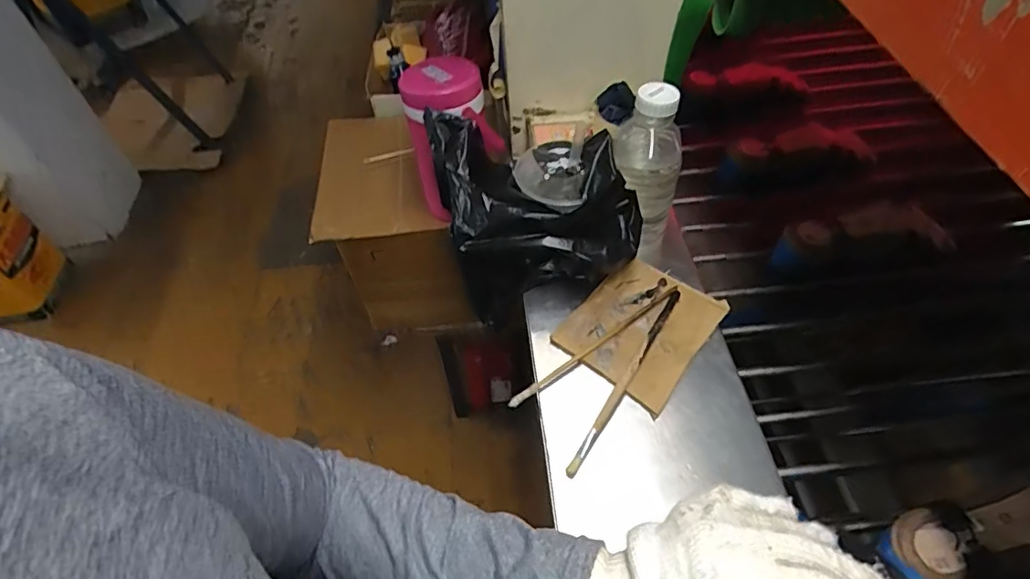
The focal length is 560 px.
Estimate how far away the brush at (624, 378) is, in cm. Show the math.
Opposite edges: (677, 291), (568, 478)
Physical size across the line of sight ~ 24.9 cm
Size in pixels = sqrt((677 - 568)**2 + (478 - 291)**2) = 216 px
Depth = focal length * physical size / size in pixels = 560 * 24.9 / 216 = 64.6 cm
